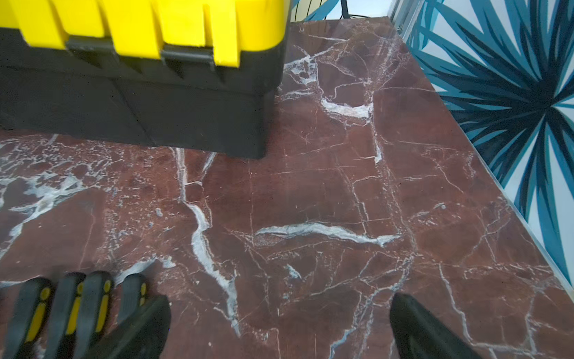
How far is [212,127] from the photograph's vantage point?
20.7cm

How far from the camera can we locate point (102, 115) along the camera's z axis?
208 millimetres

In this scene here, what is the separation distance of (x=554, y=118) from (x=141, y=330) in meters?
0.38

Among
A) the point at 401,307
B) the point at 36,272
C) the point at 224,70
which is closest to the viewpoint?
the point at 401,307

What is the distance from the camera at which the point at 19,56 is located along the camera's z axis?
14.3cm

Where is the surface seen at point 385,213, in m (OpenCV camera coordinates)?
(0.095, 0.031, 0.231)

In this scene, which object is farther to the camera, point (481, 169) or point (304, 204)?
point (481, 169)

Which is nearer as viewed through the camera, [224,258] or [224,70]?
[224,70]

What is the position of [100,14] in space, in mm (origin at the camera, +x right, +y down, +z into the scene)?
(-95, -78, 113)

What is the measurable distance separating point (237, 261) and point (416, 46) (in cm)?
45.2

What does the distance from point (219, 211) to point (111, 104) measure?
0.13 meters

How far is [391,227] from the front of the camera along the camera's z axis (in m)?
0.23

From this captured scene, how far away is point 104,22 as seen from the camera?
0.12 metres

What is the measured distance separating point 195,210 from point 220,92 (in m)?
0.11

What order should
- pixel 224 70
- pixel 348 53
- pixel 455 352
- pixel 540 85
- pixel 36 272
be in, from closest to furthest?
pixel 455 352 < pixel 224 70 < pixel 36 272 < pixel 540 85 < pixel 348 53

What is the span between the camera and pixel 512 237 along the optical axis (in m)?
0.23

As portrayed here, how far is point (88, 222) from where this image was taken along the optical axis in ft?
0.69

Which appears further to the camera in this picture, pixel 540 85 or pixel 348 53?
pixel 348 53

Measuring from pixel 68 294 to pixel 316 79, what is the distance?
325 millimetres

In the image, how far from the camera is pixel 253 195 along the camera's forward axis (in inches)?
9.14

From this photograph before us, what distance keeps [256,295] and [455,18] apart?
429mm

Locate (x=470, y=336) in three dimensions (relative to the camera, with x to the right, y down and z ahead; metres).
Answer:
(0.141, 0.112, 0.188)

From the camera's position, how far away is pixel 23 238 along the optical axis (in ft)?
0.66
